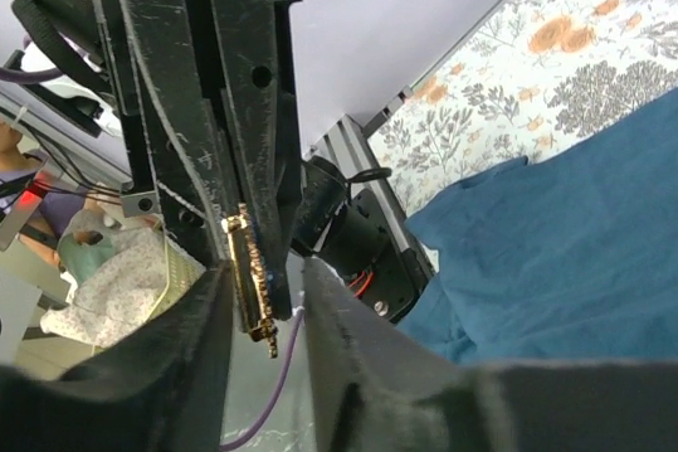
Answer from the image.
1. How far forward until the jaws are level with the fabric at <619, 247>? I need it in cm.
12.8 centimeters
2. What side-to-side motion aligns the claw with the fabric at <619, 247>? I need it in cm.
right by 23.7 centimeters
